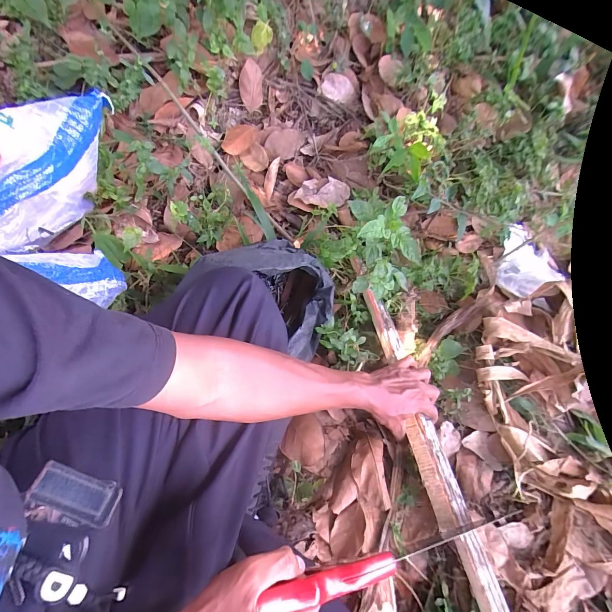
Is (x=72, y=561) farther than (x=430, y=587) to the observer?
No

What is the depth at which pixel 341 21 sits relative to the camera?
0.758m

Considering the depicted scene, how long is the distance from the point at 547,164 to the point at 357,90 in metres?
0.498

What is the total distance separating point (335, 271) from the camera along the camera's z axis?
639 millimetres

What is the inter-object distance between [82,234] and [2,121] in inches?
7.65

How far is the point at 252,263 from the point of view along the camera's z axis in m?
0.480

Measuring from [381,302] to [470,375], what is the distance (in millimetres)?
201

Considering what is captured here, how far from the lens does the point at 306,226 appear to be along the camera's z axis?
2.232 feet

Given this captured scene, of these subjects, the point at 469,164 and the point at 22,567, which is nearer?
the point at 22,567

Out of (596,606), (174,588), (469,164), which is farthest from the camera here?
(469,164)

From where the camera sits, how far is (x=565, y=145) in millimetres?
837

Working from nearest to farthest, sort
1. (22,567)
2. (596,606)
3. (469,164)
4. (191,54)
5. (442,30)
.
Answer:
(22,567) < (596,606) < (191,54) < (469,164) < (442,30)

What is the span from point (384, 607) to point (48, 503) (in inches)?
16.08

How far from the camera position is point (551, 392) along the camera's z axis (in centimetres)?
53.3

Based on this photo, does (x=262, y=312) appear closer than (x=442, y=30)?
Yes

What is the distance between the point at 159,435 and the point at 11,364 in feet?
0.623

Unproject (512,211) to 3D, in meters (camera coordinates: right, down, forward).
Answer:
(0.349, -0.159, 0.564)

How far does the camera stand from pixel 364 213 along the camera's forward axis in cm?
45.9

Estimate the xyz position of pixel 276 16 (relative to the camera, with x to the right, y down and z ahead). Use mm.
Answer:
(-58, -568, 657)

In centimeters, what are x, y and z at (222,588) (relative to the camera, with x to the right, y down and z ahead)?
(-6.4, 21.8, 25.8)

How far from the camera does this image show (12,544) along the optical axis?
246mm

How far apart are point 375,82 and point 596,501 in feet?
3.051

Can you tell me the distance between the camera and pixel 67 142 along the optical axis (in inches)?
19.16
